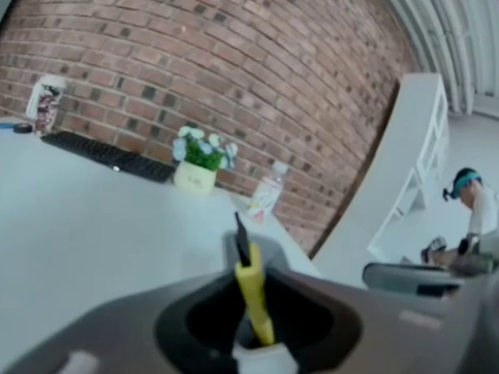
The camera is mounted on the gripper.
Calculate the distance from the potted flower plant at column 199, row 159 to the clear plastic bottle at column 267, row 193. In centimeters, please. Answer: 20.5 cm
